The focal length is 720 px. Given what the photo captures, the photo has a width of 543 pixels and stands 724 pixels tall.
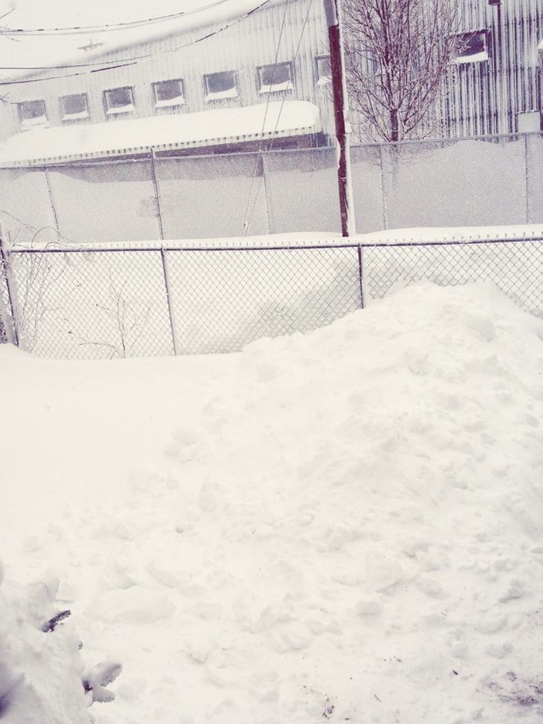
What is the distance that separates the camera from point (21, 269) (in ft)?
29.9

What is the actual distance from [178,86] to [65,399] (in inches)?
959

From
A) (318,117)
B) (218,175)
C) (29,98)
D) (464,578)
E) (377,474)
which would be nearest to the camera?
(464,578)

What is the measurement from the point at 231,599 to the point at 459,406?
8.25ft

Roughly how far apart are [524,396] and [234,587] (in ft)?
10.3

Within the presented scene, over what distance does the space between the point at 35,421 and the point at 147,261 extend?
6.24 metres

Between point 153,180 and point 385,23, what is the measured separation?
7746 mm

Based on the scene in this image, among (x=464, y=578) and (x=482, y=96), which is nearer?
(x=464, y=578)

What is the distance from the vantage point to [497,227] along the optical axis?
16786 mm

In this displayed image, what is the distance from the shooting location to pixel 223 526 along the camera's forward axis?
16.5ft

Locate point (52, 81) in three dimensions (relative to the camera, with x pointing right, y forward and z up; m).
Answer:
(-9.47, 31.55, 12.09)

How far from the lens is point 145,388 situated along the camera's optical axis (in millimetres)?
7445

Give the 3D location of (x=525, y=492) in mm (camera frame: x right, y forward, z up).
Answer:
(1782, 5082, -919)

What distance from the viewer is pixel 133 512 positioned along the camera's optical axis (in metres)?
5.23

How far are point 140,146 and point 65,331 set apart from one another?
1595 cm

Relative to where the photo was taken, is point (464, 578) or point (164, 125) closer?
point (464, 578)

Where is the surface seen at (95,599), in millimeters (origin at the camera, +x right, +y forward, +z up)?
(-1062, 4222, -1438)

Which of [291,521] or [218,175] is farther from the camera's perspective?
[218,175]

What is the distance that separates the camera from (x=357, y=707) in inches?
133

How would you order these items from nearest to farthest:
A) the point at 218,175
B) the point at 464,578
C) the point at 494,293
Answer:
the point at 464,578 → the point at 494,293 → the point at 218,175

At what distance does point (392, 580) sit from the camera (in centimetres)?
427

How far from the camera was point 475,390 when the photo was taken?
5.94 metres

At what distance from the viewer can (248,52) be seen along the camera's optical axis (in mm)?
26913
